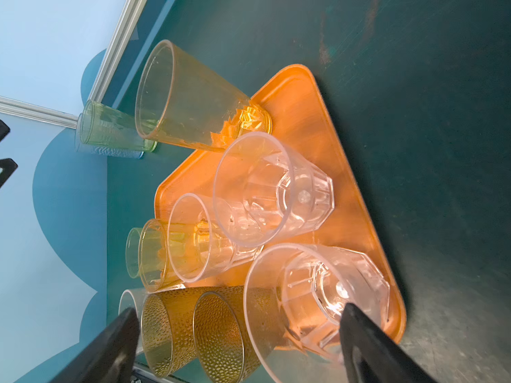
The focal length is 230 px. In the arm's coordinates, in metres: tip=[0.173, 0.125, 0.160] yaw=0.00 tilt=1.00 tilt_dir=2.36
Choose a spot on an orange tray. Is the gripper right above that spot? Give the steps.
Orange tray: at (289, 97)
Going straight down, the gripper lands at: (363, 270)
Gap right in the picture ≈ -0.063 m
Gap up in the picture ≈ 0.176 m
Picture right, in the arm's axes = (cos(yaw), sin(yaw)) = (cos(0.00), sin(0.00)) = (1.000, 0.000)
Picture up, in the arm's axes = (-sin(yaw), cos(yaw)) = (0.000, 1.000)
Move = gap right × picture right + gap up × picture up = -0.063 × (1.000, 0.000) + 0.176 × (0.000, 1.000) = (-0.063, 0.176) m
Goal = tip + move = (0.173, 0.125) + (-0.063, 0.176) = (0.110, 0.301) m
Distance to move = √((-0.063)² + 0.176²) = 0.187 m
Lined up (within 0.02 m)? 0.187 ≥ 0.02, so no
